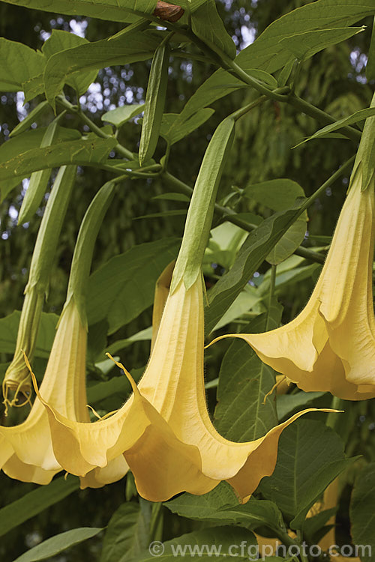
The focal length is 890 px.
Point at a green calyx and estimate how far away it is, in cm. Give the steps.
Location: (203, 206)
Opposite edges: (172, 291), (227, 118)
Span in pixels = √((227 - 172)² + (291 - 118)²) = 182 px
Actual span ≈ 10.6 cm
Distance from the camera = focal length × actual span / span in pixels = 890 × 10.6 / 182 = 51.8 cm
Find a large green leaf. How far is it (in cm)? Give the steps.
Location: (246, 387)
Opposite edges: (237, 440), (274, 301)
Span in pixels = √((274 - 237)² + (440 - 301)²) = 144 px
Actual span ≈ 10.1 cm
Distance from the camera = focal length × actual span / span in pixels = 890 × 10.1 / 144 = 62.4 cm
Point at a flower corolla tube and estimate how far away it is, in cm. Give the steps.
Location: (166, 419)
Opposite edges: (67, 470), (308, 410)
Span in pixels = √((308 - 67)² + (470 - 410)²) = 248 px
Actual span ≈ 12.4 cm
Distance from the camera = focal length × actual span / span in pixels = 890 × 12.4 / 248 = 44.5 cm
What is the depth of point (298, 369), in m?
0.468
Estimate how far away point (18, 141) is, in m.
0.669
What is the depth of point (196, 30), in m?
0.509
